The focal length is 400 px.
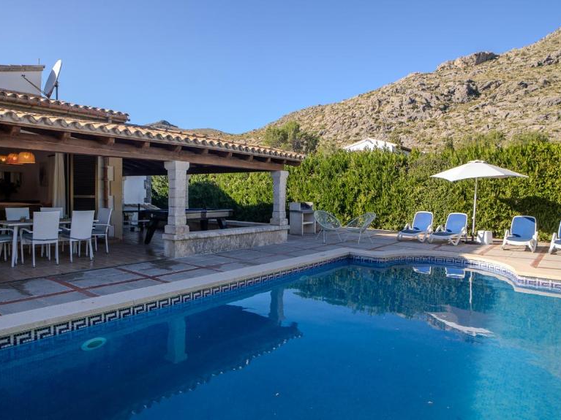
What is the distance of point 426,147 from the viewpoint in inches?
1612

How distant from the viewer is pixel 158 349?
4736 millimetres

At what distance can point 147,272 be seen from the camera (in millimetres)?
7077

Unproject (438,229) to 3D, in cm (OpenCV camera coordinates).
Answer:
(462, 58, 1213)

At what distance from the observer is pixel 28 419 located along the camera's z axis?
10.3 ft

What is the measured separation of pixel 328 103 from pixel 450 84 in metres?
17.5

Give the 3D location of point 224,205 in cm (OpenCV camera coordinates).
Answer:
(-254, -20, 1785)

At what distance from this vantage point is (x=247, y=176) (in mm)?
16834

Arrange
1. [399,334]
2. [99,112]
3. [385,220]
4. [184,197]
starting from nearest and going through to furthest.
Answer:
[399,334]
[184,197]
[99,112]
[385,220]

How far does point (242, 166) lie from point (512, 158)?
8.07 meters

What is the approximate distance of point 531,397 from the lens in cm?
385

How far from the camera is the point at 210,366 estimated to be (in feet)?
14.4

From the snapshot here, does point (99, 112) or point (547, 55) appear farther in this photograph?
point (547, 55)

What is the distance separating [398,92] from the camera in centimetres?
5644

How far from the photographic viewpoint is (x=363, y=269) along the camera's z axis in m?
9.28

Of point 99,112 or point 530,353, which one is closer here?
point 530,353

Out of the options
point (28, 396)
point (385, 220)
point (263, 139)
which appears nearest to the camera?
point (28, 396)

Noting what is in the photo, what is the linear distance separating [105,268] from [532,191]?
1167cm

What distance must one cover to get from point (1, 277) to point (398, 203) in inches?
464

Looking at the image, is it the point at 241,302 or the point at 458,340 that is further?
the point at 241,302

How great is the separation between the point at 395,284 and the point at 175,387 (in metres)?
5.32

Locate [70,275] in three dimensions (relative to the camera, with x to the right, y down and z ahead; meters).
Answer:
(-3.59, 1.11, 6.63)

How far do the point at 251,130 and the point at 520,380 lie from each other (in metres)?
58.2
